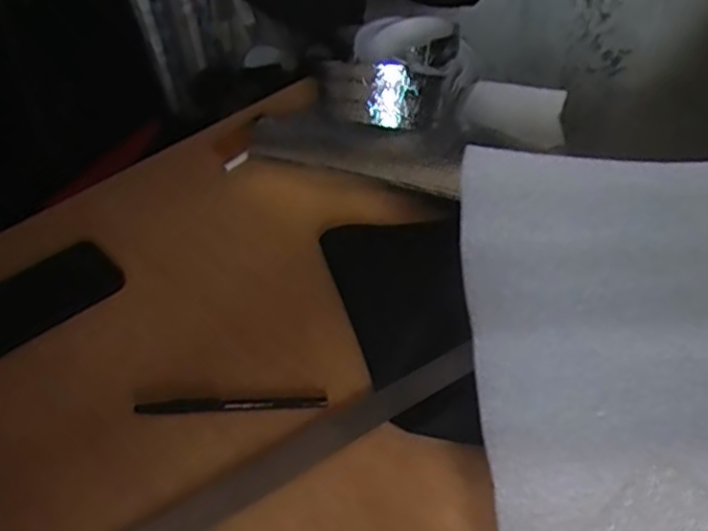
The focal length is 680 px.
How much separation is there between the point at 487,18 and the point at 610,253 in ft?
3.012

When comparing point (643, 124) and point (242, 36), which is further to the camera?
point (242, 36)

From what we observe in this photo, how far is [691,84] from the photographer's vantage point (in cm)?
113.2

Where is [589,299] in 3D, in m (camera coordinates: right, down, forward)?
(0.167, 0.024, 0.478)

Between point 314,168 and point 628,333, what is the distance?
0.366 metres

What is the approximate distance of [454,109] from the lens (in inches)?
29.09

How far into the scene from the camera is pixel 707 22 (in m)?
1.062

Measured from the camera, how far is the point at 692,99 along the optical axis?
3.750 ft

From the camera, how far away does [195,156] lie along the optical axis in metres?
0.800

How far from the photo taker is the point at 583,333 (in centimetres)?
46.5

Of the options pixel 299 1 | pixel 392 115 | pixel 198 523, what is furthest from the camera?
pixel 299 1

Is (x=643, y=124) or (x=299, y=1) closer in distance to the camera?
(x=643, y=124)

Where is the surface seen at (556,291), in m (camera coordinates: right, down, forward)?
(0.143, 0.019, 0.478)

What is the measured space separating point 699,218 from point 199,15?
1348mm

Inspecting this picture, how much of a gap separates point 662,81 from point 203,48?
1038 millimetres

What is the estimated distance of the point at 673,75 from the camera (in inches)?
45.33

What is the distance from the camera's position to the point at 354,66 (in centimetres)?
69.9

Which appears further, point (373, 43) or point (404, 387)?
point (373, 43)

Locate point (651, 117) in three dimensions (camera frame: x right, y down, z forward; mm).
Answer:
(534, -265, 1209)

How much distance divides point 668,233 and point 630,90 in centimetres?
82.8

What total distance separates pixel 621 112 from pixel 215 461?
1050 millimetres

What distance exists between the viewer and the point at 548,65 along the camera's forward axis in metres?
1.291

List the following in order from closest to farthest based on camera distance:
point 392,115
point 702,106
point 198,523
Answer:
1. point 198,523
2. point 392,115
3. point 702,106
